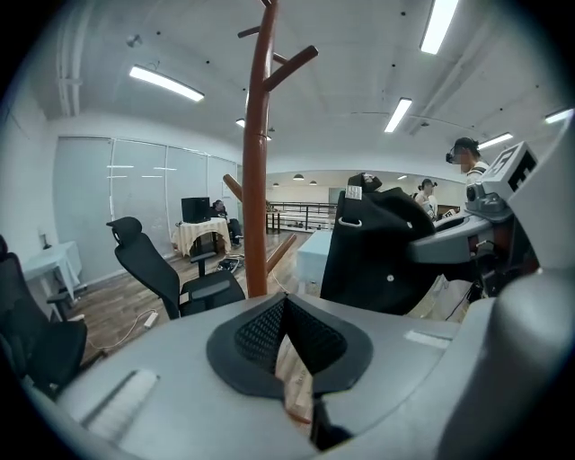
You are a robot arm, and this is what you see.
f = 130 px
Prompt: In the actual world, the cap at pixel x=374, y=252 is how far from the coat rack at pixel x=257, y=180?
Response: They're about 0.16 meters apart.

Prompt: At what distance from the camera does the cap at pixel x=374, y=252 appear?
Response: It's about 0.13 meters away.

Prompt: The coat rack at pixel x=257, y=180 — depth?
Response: Its depth is about 0.17 meters.

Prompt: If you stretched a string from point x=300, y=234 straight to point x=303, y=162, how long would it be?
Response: Around 2.37 meters, point to point.

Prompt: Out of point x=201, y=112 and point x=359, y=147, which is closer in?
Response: Closer: point x=201, y=112

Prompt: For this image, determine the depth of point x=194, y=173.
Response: Its depth is about 2.71 meters.

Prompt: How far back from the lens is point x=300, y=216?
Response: The depth is 4.63 meters.

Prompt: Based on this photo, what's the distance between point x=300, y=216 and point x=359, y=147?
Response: Looks like 2.91 meters.

